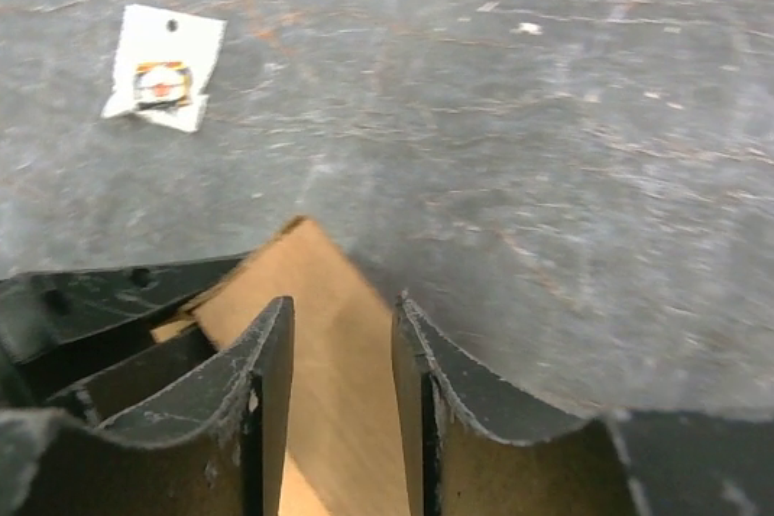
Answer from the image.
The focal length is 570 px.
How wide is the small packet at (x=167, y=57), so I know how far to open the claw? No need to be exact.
roughly 2 inches
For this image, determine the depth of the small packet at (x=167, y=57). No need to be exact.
roughly 12 inches
